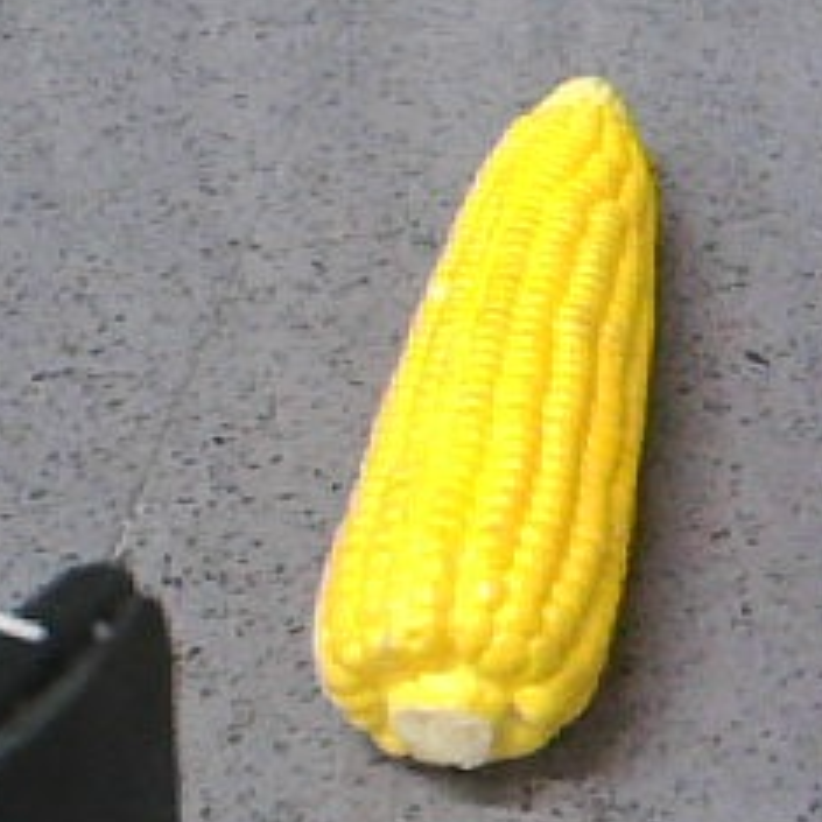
I'd like to know the width of the corn. (Unit: mm)
47 mm

